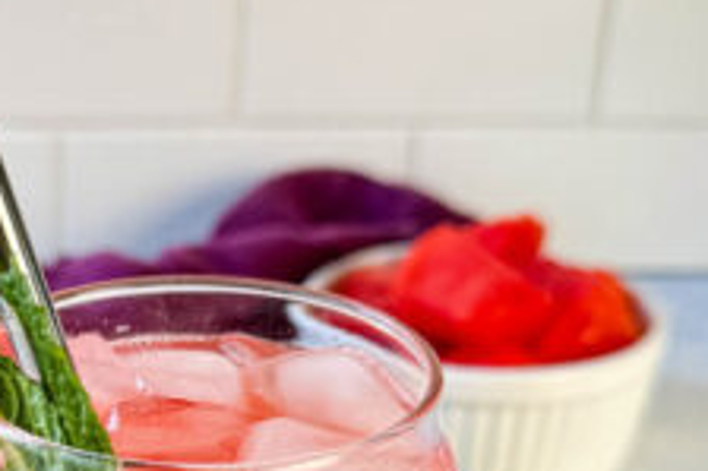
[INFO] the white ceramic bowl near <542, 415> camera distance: 61.5 cm
